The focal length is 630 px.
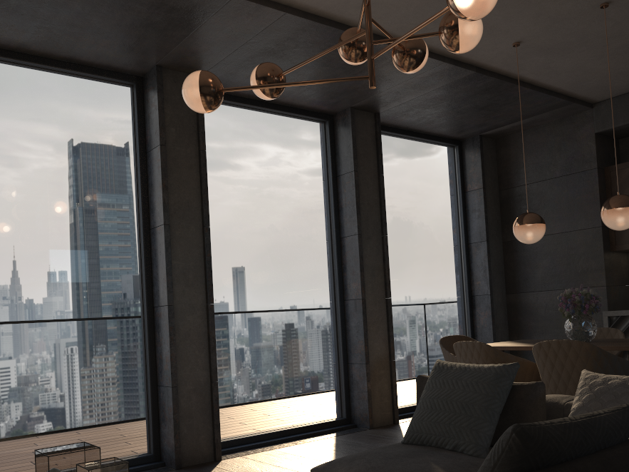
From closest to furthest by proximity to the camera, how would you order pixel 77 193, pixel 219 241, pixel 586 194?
pixel 77 193
pixel 219 241
pixel 586 194

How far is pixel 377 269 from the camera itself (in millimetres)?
6004

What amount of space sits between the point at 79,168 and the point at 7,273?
92 cm

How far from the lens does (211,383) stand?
4.77 metres

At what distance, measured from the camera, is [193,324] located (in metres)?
4.76

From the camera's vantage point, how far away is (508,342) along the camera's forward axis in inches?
191

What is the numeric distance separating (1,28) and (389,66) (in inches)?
109

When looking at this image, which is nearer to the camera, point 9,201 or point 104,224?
point 9,201

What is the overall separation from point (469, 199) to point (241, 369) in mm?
3480

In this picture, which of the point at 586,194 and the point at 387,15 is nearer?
the point at 387,15

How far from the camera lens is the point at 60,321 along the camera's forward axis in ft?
14.6

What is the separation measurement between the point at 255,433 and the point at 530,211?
3.90 metres

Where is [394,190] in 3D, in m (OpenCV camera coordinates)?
(0.84, -0.47, 6.66)

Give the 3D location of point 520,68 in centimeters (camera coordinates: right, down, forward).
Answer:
(175, -141, 546)

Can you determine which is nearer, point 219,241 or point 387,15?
point 387,15

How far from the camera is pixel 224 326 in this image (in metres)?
5.22

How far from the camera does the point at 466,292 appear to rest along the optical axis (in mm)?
7138

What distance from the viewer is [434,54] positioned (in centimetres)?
504

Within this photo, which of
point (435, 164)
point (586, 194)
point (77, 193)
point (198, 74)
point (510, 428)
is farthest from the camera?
point (435, 164)

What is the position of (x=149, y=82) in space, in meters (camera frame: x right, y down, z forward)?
(-1.26, -1.16, 4.97)

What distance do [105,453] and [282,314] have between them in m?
1.88

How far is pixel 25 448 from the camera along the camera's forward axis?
13.7 feet

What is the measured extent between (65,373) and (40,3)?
2.40 m
